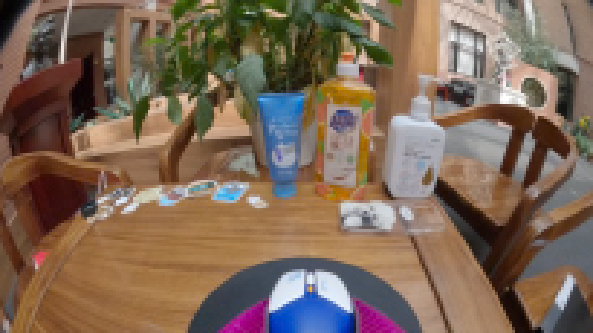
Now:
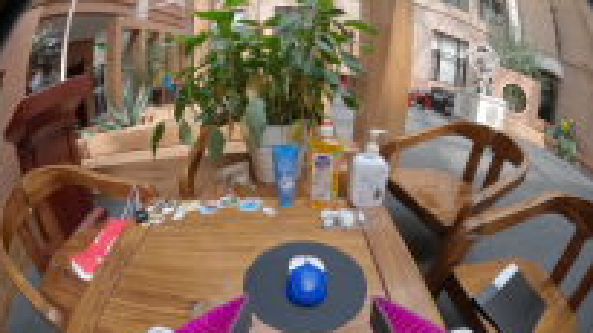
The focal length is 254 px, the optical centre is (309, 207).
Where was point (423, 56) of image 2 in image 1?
[441, 47]
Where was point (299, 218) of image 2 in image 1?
[304, 214]
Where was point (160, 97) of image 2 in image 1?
hidden
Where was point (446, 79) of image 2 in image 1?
[465, 72]
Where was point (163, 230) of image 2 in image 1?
[106, 228]
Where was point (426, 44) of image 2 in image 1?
[444, 36]
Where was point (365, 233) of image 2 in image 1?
[415, 241]
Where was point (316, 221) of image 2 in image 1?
[333, 220]
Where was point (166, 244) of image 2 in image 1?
[101, 250]
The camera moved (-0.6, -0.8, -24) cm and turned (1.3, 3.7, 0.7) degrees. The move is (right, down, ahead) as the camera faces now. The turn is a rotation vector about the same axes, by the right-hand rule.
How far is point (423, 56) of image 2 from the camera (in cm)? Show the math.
Same point in image 1: (441, 47)
Lens distortion: too large to triangulate
Depth ≈ 536.8 cm
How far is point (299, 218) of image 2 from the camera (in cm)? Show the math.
Same point in image 1: (304, 214)
Lens distortion: small
With the camera's turn undone = (304, 214) rotated by (-1.3, -3.7, -0.7) degrees = (288, 220)
Disparity in x = 288 - 299 = -11 px
Pixels from centre = 288 - 309 = -21 px
Depth = (focal length · move right - pixels from centre · move ahead) / disparity = (254 · (-0.6) - (-21) · (-24)) / (-11) = (-152.4 - 504) / (-11) = -656.4 / (-11) = 59.7 cm
